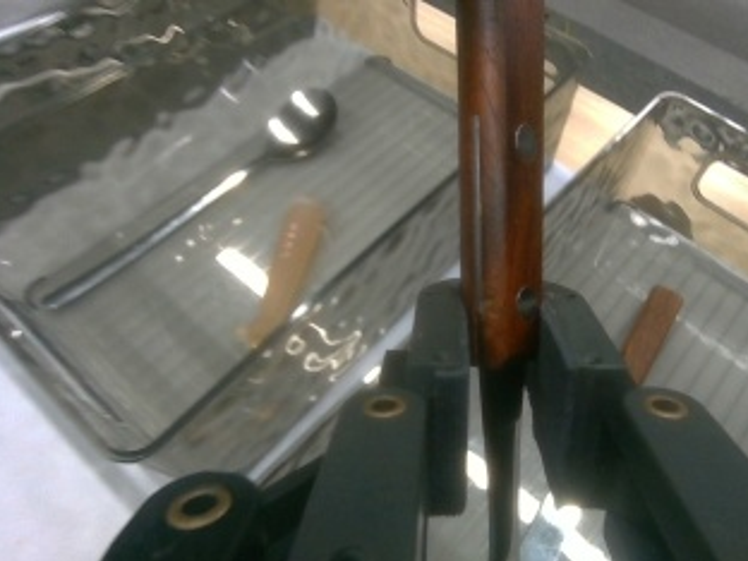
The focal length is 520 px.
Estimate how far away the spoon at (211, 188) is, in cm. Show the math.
Physical size ≈ 17.9 cm
Endpoints: (51, 307), (333, 100)
Size in the image = √((333 - 51)² + (307 - 100)²) = 350 px
Distance from the camera = focal length · physical size / size in the image = 520 · 17.9 / 350 = 26.6 cm
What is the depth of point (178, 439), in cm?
15.7
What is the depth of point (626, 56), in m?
1.485
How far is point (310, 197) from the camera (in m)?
0.293
